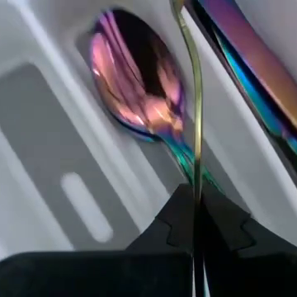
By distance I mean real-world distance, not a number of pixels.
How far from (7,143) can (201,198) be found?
11.6 cm

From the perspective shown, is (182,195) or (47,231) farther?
(47,231)

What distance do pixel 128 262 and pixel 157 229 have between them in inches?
1.32

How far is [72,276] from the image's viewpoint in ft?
0.12

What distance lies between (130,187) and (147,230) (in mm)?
80

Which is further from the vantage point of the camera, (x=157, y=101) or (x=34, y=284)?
(x=157, y=101)

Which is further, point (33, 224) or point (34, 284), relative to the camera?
point (33, 224)

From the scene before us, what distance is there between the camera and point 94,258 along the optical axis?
3.5 centimetres

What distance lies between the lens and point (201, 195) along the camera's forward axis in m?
0.09

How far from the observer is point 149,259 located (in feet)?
0.11

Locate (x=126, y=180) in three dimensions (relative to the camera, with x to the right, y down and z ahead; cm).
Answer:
(-1.2, 1.7, 14.8)

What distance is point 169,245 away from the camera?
6.0cm

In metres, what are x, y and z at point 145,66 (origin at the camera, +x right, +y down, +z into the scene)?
(-0.001, -0.041, 0.135)

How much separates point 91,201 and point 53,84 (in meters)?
0.07

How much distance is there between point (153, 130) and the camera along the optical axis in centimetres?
13.5

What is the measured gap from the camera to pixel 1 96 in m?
0.15

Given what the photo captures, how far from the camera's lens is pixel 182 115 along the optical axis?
0.13 metres
